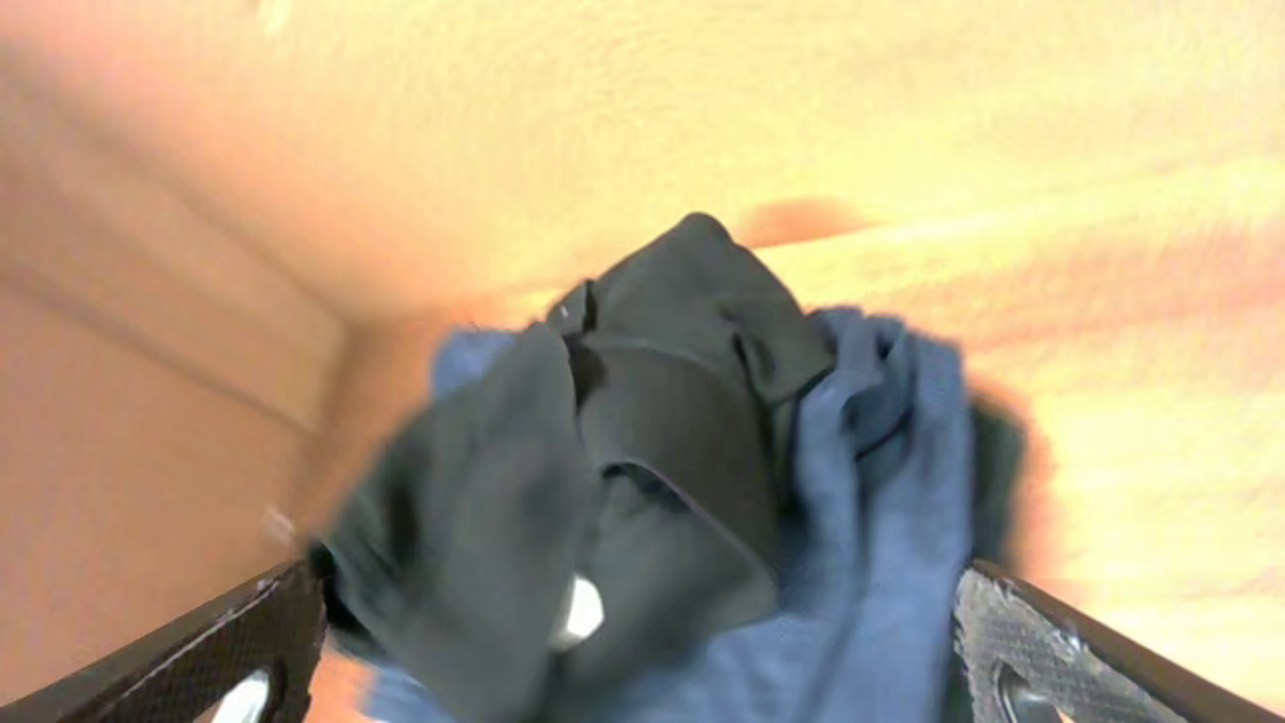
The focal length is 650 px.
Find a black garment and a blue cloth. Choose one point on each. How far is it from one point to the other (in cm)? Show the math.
Black garment: at (697, 340), depth: about 26.5 cm
Blue cloth: at (840, 661), depth: about 23.7 cm
Offset in the image plane: about 12.9 cm
Depth offset = 26.5 - 23.7 = 2.8 cm
Distance = sqrt(offset in the image plane^2 + depth offset^2) = sqrt(12.9^2 + 2.8^2) = 13.2 cm
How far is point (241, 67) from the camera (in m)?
0.374
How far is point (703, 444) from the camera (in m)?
0.228
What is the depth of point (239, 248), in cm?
50.6
